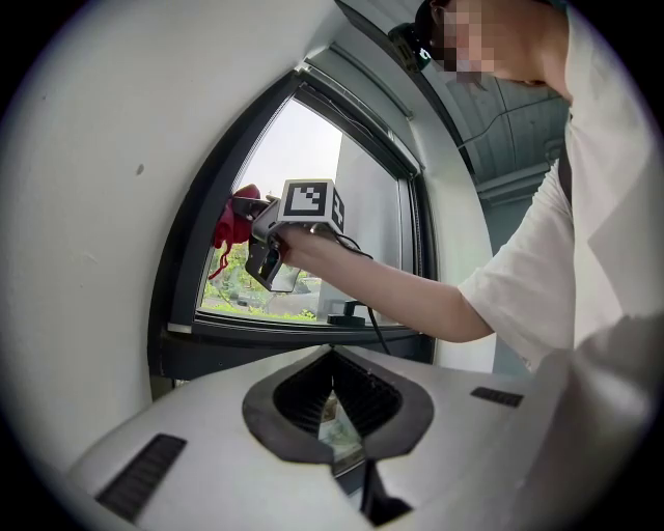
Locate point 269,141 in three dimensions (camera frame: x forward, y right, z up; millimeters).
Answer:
(360, -176, 362)

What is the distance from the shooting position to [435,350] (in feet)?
1.668

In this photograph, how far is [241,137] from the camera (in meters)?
0.213

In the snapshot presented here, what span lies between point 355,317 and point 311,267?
234 millimetres

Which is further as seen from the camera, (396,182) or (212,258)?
(396,182)

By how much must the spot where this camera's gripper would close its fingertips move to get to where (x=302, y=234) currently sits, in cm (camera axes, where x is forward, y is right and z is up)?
(9.3, -4.6, 9.7)

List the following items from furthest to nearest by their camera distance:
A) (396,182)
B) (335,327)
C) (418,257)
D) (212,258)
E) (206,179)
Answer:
(396,182)
(418,257)
(335,327)
(212,258)
(206,179)

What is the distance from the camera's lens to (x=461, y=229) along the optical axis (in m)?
0.529

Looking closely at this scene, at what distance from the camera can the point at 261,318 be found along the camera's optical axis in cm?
25.4

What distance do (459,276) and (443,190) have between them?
41.9 centimetres

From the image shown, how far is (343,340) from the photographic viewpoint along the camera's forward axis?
0.978 feet

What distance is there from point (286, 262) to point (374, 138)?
66.4 centimetres

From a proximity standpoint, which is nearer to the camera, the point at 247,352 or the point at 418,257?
the point at 247,352

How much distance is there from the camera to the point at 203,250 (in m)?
0.178

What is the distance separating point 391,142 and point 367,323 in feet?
2.450

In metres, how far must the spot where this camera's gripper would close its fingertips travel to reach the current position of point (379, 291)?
0.103

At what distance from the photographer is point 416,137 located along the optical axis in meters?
0.769

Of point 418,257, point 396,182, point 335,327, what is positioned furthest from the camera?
point 396,182

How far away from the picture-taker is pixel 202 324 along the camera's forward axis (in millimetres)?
166

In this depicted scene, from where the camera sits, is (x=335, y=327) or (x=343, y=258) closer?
(x=343, y=258)

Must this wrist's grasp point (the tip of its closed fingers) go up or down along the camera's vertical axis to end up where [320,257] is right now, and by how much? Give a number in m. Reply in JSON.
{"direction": "up", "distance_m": 0.066}

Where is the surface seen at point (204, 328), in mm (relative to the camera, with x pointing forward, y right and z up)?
(166, -165, -80)

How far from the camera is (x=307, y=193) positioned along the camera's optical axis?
0.186m

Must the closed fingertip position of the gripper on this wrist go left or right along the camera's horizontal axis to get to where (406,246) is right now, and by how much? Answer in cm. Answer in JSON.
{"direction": "right", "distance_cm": 32.3}

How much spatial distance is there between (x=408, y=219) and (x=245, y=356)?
2.498 feet

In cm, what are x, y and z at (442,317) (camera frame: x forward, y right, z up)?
(18.6, 15.5, -7.0)

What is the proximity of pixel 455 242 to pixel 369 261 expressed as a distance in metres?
0.586
